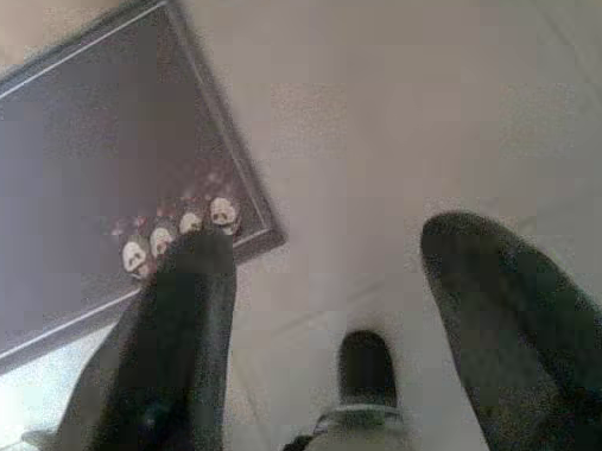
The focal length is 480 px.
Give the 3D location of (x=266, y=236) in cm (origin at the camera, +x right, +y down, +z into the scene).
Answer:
(-4.9, 1.5, 66.6)

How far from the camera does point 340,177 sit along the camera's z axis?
2.159ft

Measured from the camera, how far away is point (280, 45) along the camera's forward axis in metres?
0.68

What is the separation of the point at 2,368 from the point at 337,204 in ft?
1.86

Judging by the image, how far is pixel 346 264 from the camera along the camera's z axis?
2.141 ft

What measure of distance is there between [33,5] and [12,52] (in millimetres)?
101

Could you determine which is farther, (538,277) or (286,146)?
(286,146)

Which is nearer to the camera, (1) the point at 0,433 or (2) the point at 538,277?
(2) the point at 538,277

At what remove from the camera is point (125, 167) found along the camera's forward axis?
2.284 feet

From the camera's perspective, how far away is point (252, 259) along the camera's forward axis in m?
0.67

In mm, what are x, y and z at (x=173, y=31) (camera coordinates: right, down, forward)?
(-192, -293, 695)

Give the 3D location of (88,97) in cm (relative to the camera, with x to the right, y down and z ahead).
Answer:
(-32.9, -19.8, 70.9)

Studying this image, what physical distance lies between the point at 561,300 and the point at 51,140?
78.8 centimetres

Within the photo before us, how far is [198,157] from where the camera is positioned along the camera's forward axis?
68.3 centimetres

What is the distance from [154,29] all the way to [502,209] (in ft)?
1.84

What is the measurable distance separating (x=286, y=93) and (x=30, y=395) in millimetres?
592

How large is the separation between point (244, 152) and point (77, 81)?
29.5cm

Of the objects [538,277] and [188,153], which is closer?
[538,277]

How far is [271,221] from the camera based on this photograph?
666 mm

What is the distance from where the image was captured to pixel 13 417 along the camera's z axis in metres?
0.70

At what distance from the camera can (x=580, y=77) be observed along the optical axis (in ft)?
2.06
